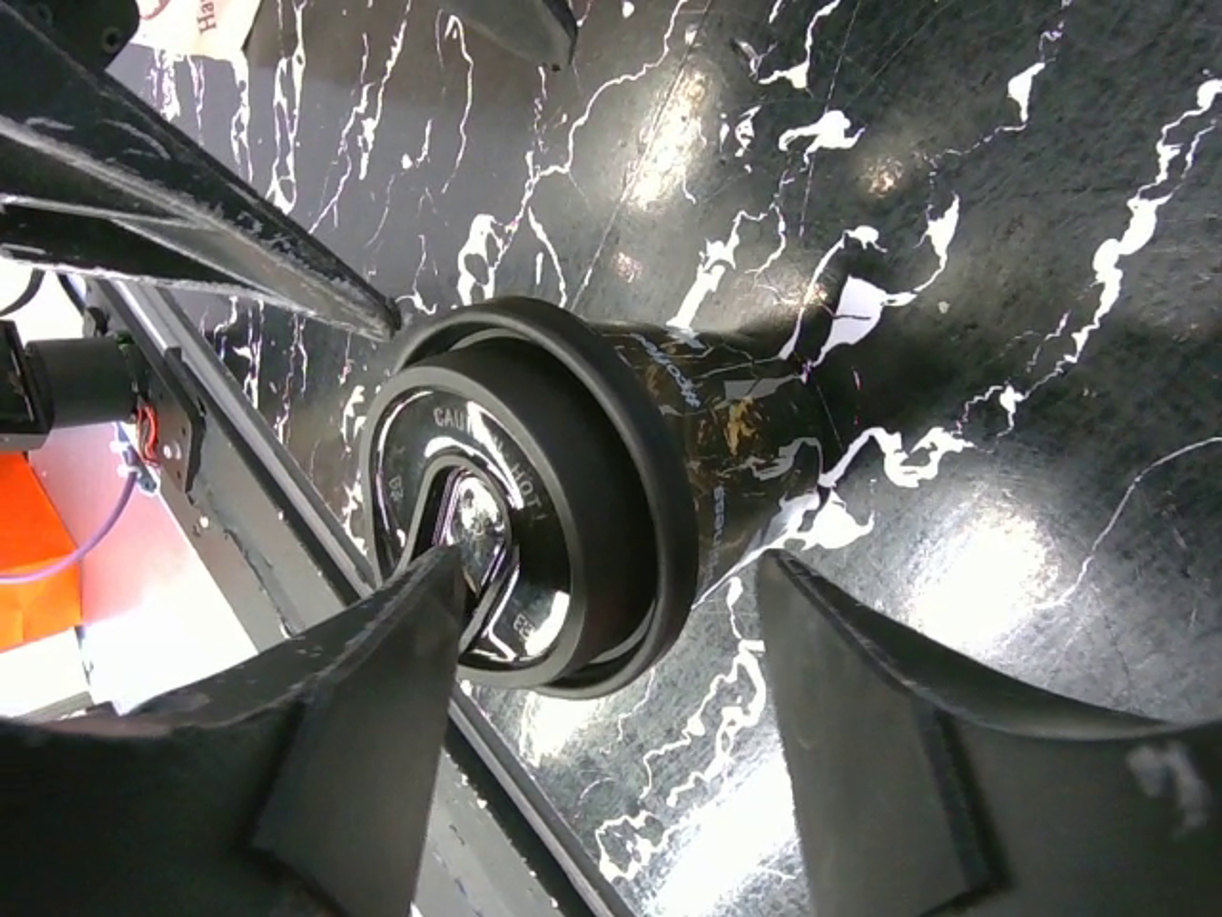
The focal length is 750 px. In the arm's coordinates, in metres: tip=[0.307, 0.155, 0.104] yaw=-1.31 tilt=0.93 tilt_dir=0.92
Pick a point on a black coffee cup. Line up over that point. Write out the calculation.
Black coffee cup: at (604, 467)
Going straight down, the gripper lands at: (609, 564)
Gap right in the image ≈ 0.007 m
Gap up in the image ≈ 0.022 m
Image right, in the arm's axes = (cos(yaw), sin(yaw)) = (cos(-1.31), sin(-1.31)) = (0.258, -0.966)
Image up, in the arm's axes = (-sin(yaw), cos(yaw)) = (0.966, 0.258)
Move = gap right · image right + gap up · image up = 0.007 · (0.258, -0.966) + 0.022 · (0.966, 0.258) = (0.023, -0.001) m
Target = tip + move = (0.307, 0.155) + (0.023, -0.001) = (0.330, 0.154) m
Length of the move = √(0.023² + (-0.001)²) = 0.023 m
Lined up before moving (within 0.02 m)? 0.023 ≥ 0.02, so no
